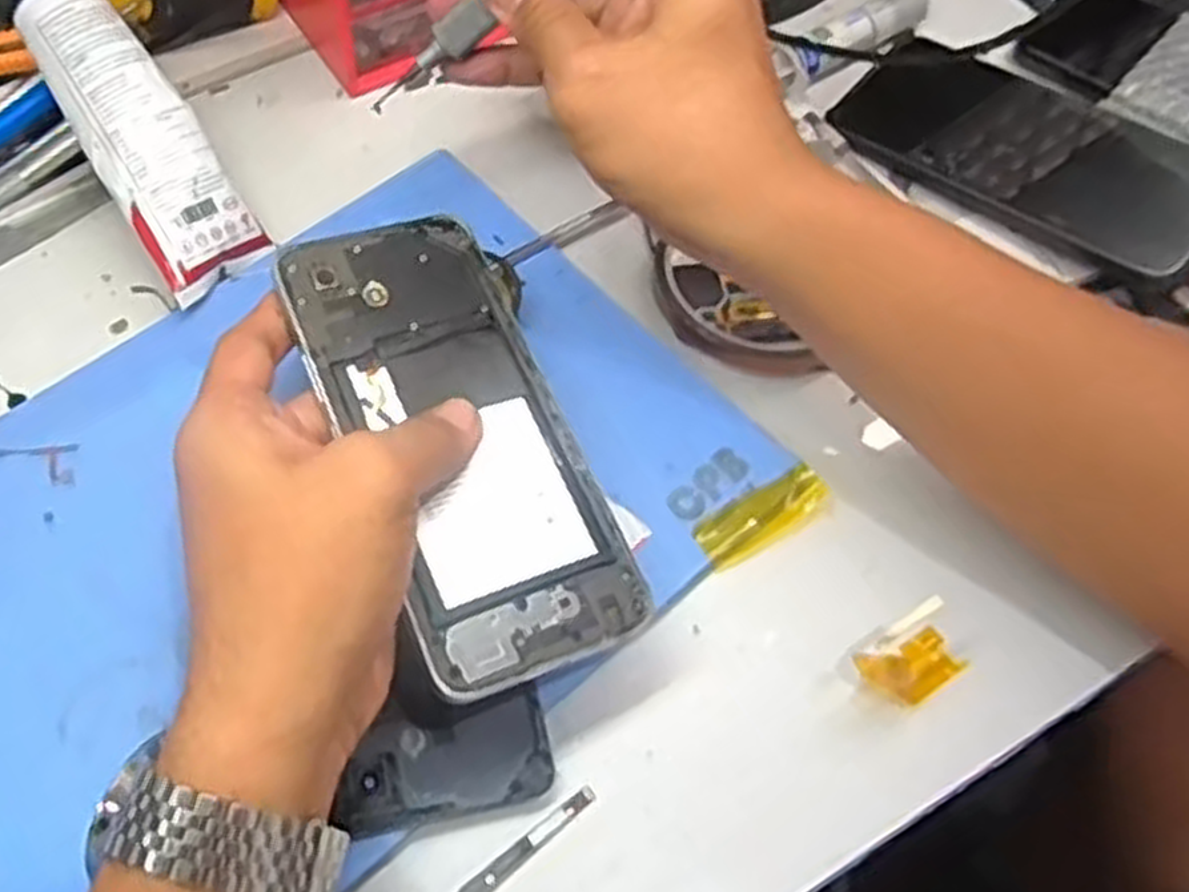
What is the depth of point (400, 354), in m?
0.340
